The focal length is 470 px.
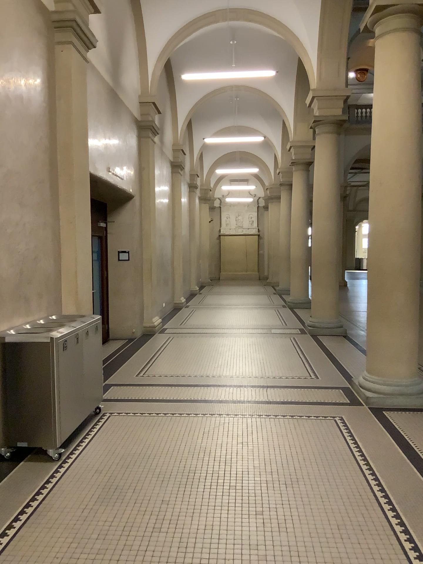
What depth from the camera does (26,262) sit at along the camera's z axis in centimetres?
437

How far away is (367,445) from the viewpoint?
3.91 m

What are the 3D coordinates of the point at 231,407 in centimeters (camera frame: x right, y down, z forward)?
(21, 136, 483)

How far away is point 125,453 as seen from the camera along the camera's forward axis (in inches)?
149

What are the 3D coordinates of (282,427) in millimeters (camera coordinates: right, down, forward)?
(656, 1392, 4305)

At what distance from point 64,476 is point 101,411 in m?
1.28

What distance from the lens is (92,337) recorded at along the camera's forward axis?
4320 millimetres

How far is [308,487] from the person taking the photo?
323cm

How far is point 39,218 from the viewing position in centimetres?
464

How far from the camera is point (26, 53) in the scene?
4.22 metres

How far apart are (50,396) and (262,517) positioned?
1834mm

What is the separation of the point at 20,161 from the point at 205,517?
3.30 m

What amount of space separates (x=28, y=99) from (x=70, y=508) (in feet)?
11.3

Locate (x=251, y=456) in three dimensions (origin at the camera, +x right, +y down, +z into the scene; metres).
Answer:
(0.32, 1.43, 3.73)

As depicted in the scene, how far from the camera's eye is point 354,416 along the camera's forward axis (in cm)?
455

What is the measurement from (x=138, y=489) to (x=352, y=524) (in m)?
1.41

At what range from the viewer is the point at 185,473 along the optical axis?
344cm
